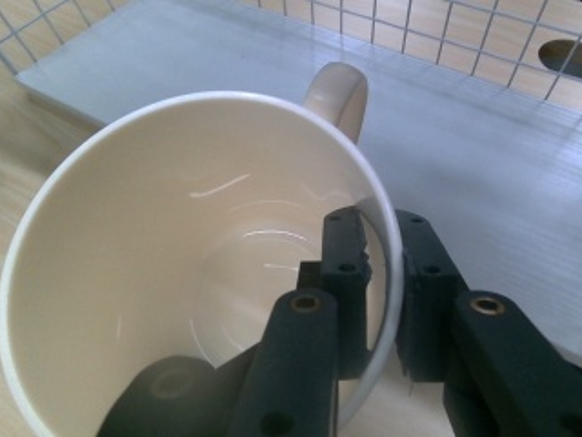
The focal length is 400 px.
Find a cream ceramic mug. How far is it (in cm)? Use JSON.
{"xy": [168, 233], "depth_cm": 16.0}
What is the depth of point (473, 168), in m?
0.224
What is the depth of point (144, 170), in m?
0.131
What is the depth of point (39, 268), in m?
0.097
